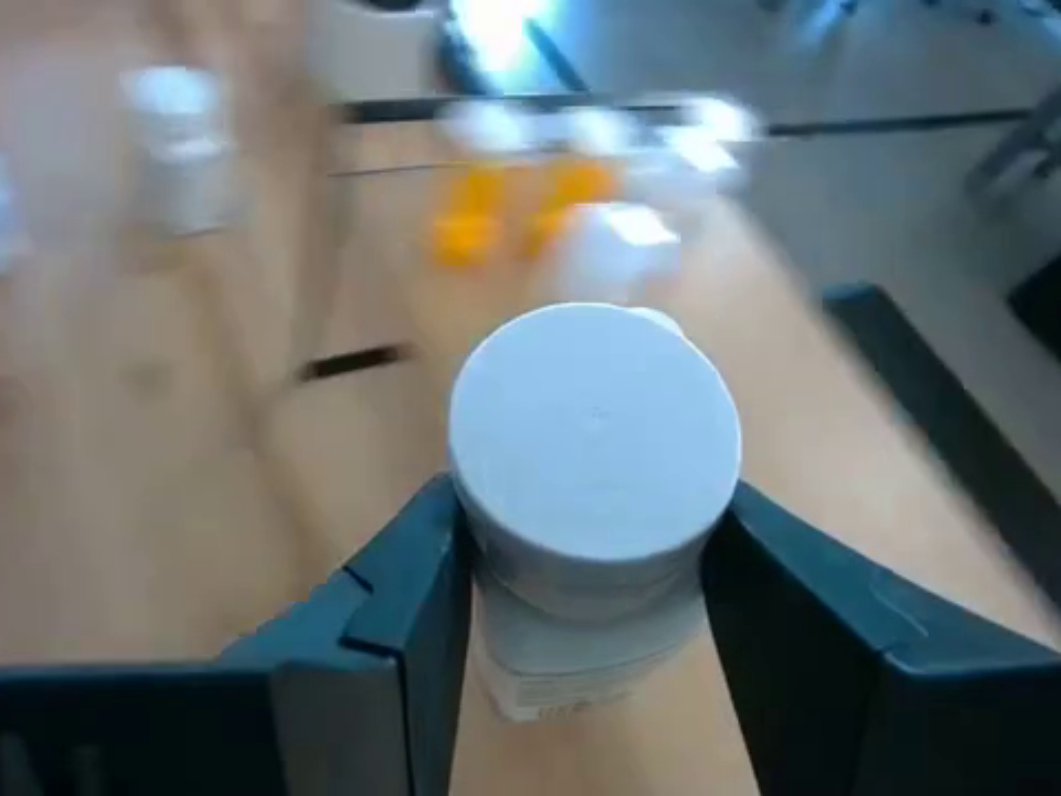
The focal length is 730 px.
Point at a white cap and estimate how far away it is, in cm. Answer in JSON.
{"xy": [595, 423], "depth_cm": 9.5}
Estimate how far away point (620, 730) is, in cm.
35.2
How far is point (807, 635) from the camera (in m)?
0.074
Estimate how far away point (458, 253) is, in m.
0.275
